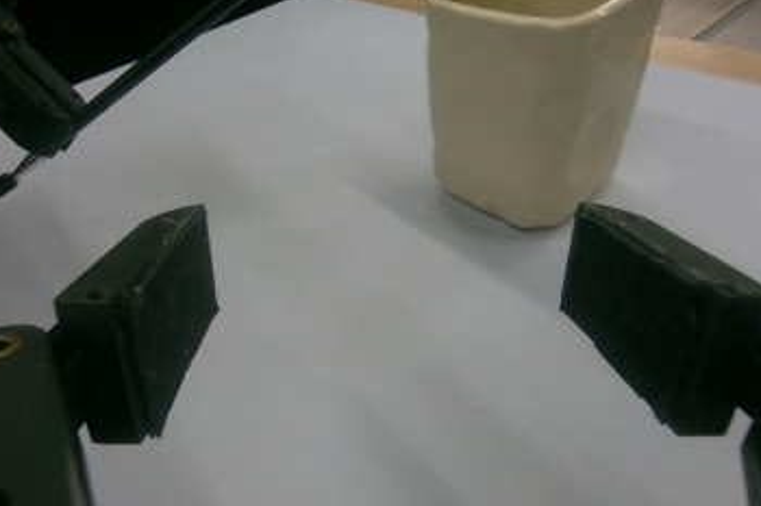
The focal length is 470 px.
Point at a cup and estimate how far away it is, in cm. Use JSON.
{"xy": [540, 46], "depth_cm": 17.8}
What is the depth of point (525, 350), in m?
0.195
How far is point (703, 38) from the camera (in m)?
1.788
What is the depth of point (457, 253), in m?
0.242
